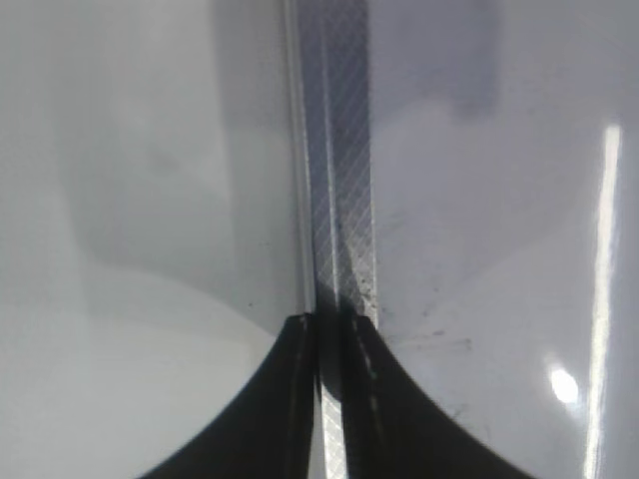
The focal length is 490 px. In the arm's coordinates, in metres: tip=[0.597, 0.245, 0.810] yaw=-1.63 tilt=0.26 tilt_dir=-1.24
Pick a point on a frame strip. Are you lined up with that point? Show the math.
Frame strip: pixel (338, 199)
Spot straight below the gripper: (315, 324)
Gap right in the picture: about 0.006 m
Gap up in the picture: about 0.034 m
Picture right, in the arm's axes = (cos(yaw), sin(yaw)) = (cos(-1.63), sin(-1.63)) = (-0.059, -0.998)
Picture up, in the arm's axes = (-sin(yaw), cos(yaw)) = (0.998, -0.059)
Move = gap right * picture right + gap up * picture up = 0.006 * (-0.059, -0.998) + 0.034 * (0.998, -0.059) = (0.034, -0.008) m
Target = tip + move = (0.597, 0.245) + (0.034, -0.008) = (0.631, 0.237) m
Distance to move = sqrt(0.034^2 + (-0.008)^2) = 0.035 m
Lined up (within 0.02 m)? 0.035 >= 0.02, so no
